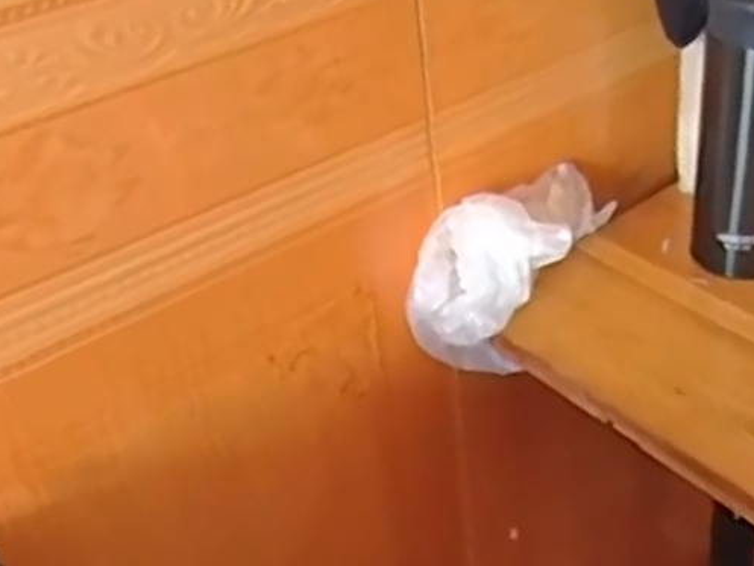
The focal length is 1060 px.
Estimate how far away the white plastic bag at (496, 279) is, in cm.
71.3
